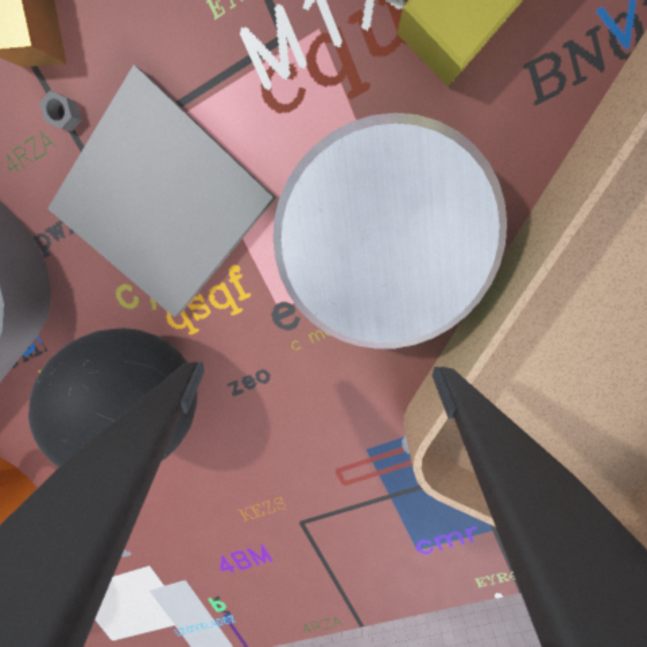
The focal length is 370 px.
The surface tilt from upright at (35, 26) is 0°.
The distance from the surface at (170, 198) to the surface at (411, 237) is 11 cm.
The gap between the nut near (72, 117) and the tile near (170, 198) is 1 cm.
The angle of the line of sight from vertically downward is 18°.
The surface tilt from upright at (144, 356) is 12°.
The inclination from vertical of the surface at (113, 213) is 90°.
